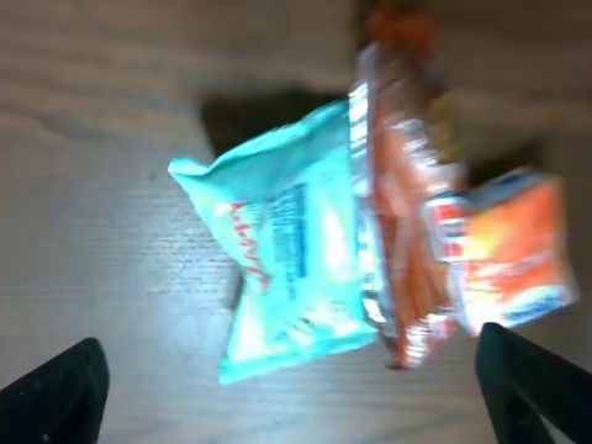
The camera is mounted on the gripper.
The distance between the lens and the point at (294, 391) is 25.5 cm.
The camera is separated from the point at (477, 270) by 19.1 cm.
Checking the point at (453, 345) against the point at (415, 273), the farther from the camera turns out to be the point at (453, 345).
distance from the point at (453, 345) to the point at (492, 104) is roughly 14.4 cm
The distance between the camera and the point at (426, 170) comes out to 17.2 cm.
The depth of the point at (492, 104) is 19.8 cm.
